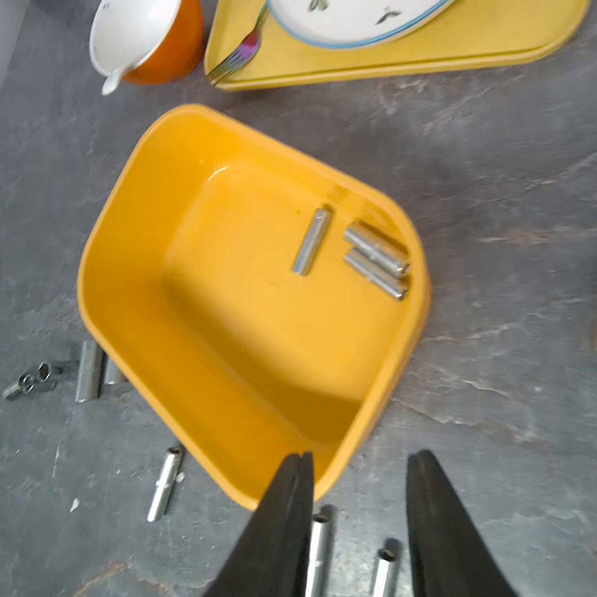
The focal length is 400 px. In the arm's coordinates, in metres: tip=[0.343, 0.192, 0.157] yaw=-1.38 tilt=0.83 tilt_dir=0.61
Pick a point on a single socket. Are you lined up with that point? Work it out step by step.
Single socket: at (312, 242)
Where the gripper would land if lowered vertically: (469, 412)
Error right in the picture ≈ -0.097 m
Error up in the picture ≈ 0.101 m
Picture right, in the arm's axes = (cos(yaw), sin(yaw)) = (cos(-1.38), sin(-1.38)) = (0.190, -0.982)
Picture up, in the arm's axes = (-sin(yaw), cos(yaw)) = (0.982, 0.190)
Move = error right × picture right + error up × picture up = -0.097 × (0.190, -0.982) + 0.101 × (0.982, 0.190) = (0.081, 0.114) m
New position = tip + move = (0.343, 0.192) + (0.081, 0.114) = (0.424, 0.306) m
Length of the move = √(0.081² + 0.114²) = 0.140 m
Lined up (within 0.02 m)? 0.140 ≥ 0.02, so no
